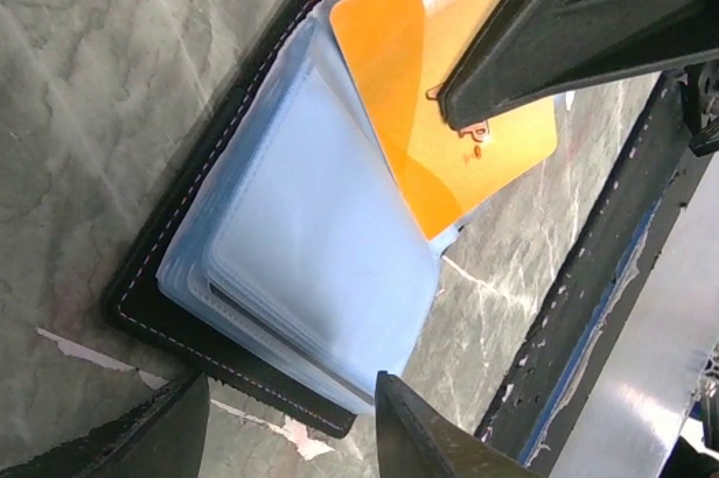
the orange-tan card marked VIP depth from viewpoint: 14.5 centimetres.
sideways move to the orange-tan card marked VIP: Right: 2.9 centimetres.
